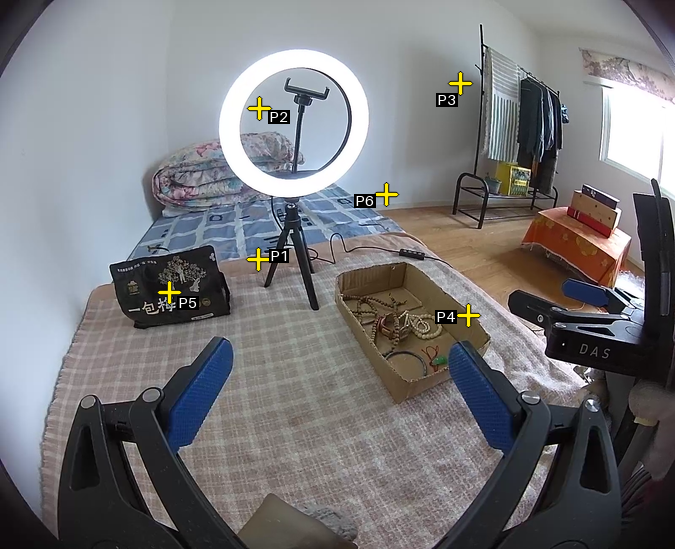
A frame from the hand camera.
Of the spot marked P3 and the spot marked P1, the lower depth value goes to the spot marked P1.
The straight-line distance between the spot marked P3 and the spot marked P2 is 168.1cm.
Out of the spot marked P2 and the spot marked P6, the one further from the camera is the spot marked P6.
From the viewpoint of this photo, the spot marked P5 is 41.7cm away.
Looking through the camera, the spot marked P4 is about 38.4cm away.
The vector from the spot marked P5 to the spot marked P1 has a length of 27.5cm.
